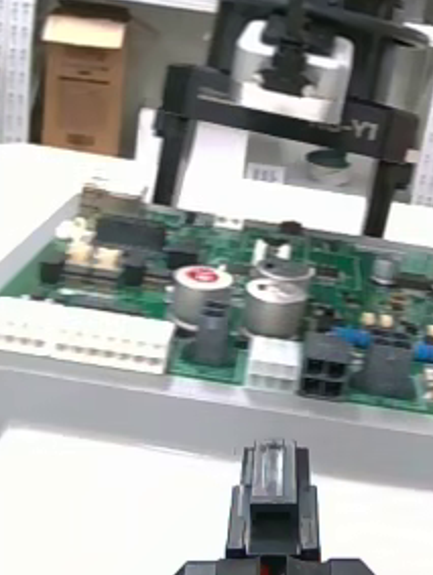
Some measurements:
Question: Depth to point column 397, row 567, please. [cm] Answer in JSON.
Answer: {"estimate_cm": 22.8}

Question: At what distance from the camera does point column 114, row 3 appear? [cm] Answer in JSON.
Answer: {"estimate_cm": 255.7}

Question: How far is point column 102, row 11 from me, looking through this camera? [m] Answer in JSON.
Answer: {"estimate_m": 2.507}

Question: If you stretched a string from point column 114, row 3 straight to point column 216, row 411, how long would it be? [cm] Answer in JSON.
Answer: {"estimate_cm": 255.2}

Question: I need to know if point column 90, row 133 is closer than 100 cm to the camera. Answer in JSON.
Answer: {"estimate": false}

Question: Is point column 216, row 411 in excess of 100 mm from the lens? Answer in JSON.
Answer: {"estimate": true}

